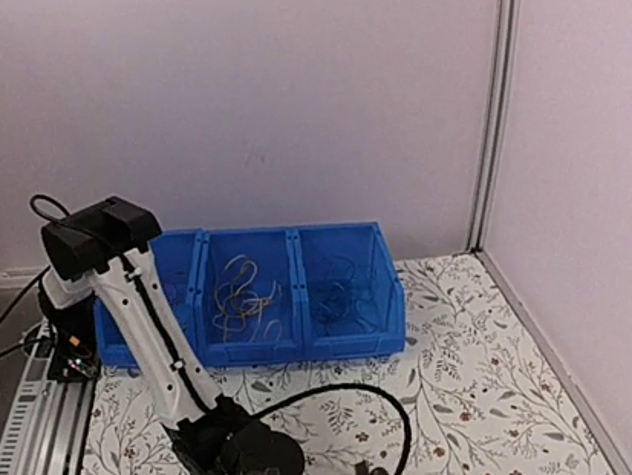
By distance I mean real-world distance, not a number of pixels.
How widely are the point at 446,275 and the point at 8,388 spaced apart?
799mm

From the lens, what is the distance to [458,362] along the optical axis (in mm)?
781

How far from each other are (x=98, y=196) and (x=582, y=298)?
0.848 metres

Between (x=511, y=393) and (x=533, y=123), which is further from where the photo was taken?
(x=533, y=123)

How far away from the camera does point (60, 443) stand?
24.71 inches

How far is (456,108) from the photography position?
0.926 meters

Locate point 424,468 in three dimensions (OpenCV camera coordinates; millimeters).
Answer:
(140, 296, 618)

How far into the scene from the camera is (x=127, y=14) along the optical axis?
0.753m

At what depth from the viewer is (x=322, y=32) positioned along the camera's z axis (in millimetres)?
820

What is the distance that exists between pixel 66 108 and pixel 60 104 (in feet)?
0.041

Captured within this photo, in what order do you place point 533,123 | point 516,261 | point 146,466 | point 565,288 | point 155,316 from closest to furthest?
point 155,316
point 146,466
point 565,288
point 533,123
point 516,261

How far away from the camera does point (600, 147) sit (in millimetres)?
646

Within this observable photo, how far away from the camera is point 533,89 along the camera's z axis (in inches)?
31.60

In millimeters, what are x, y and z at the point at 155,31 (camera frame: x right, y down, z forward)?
(-261, -333, 775)

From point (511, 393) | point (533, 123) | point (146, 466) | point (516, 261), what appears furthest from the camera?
point (516, 261)

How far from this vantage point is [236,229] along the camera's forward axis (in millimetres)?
900

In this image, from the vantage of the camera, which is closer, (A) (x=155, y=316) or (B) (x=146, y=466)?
(A) (x=155, y=316)

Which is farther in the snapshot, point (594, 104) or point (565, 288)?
point (565, 288)

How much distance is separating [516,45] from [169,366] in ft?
2.502

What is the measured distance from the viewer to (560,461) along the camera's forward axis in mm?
608

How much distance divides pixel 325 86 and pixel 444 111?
23.0cm

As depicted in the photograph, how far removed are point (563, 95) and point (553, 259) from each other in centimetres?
26.4

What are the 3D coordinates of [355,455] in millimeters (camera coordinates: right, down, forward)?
(52, 283, 638)
